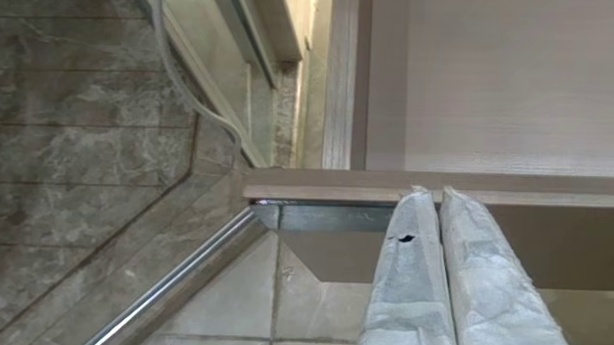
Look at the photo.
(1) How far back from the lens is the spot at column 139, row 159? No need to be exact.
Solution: Approx. 737 mm.
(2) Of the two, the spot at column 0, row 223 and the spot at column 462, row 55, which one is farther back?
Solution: The spot at column 0, row 223.
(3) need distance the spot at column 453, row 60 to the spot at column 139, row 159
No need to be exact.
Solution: Approx. 417 mm.
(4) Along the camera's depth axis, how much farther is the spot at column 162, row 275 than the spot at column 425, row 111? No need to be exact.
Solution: Approx. 215 mm.
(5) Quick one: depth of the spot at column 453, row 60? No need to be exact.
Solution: Approx. 471 mm.
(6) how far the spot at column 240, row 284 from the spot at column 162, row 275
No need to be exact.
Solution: Approx. 86 mm.
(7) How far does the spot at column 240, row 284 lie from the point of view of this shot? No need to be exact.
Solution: Approx. 683 mm.
